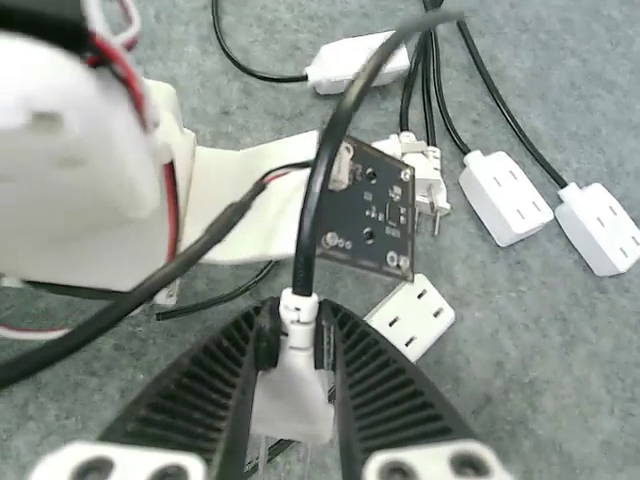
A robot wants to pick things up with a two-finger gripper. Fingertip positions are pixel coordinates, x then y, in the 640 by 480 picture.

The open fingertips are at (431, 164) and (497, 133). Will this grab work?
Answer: No

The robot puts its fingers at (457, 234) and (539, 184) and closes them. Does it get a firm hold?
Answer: Yes

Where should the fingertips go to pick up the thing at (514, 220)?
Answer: [[466, 143], [521, 252]]

